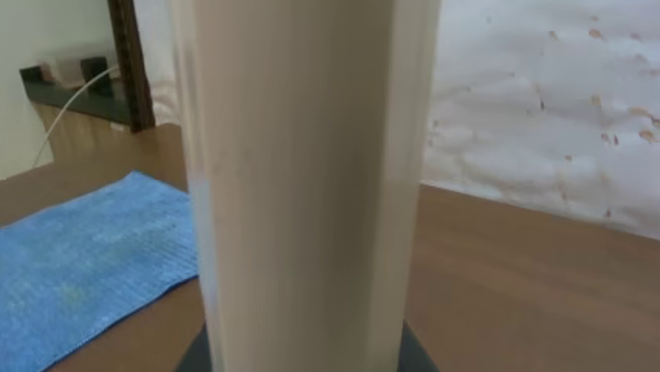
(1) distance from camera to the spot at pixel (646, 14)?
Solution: 430 millimeters.
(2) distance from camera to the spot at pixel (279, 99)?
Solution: 49 millimeters.
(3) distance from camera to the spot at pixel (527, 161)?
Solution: 538 millimeters.
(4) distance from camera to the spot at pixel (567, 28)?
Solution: 471 millimeters.
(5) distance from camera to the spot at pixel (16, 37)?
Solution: 1593 millimeters.
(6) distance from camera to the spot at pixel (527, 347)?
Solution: 373 millimeters.
